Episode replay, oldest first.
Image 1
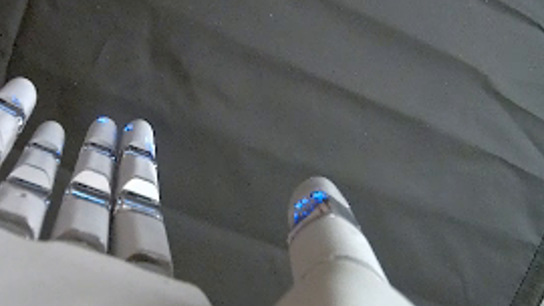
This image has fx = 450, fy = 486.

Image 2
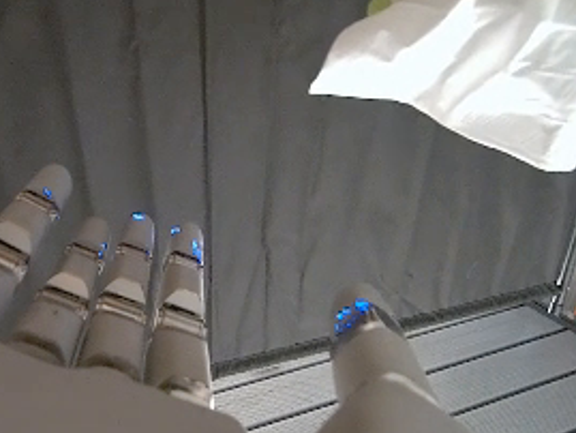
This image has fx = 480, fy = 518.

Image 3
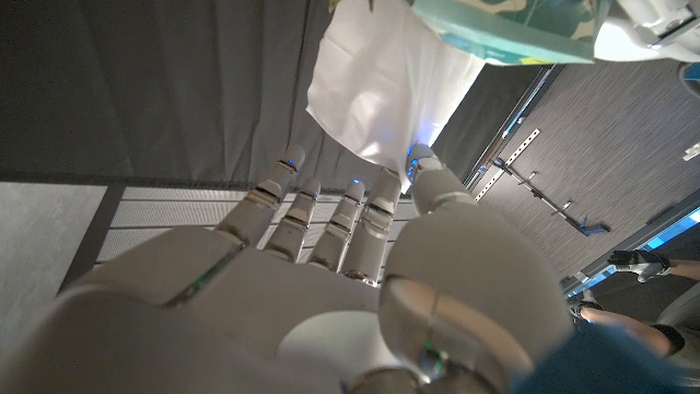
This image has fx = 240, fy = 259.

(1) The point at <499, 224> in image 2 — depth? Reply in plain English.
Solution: Approximately 984 mm.
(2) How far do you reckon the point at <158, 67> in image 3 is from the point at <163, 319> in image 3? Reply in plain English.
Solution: Estimated: 627 mm.
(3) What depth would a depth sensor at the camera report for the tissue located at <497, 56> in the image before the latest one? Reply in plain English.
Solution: I'd estimate 175 mm.
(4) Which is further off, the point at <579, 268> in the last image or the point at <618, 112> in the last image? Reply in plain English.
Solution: That would be the point at <579, 268> in the last image.
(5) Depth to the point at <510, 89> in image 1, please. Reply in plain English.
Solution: About 688 mm.
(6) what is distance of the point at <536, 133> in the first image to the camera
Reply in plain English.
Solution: Estimated at 715 mm.
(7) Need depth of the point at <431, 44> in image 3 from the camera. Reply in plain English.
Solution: I'd estimate 112 mm.
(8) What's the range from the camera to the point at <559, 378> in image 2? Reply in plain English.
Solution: 1984 mm or so.
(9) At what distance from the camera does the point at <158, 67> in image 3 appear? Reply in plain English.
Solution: About 489 mm.
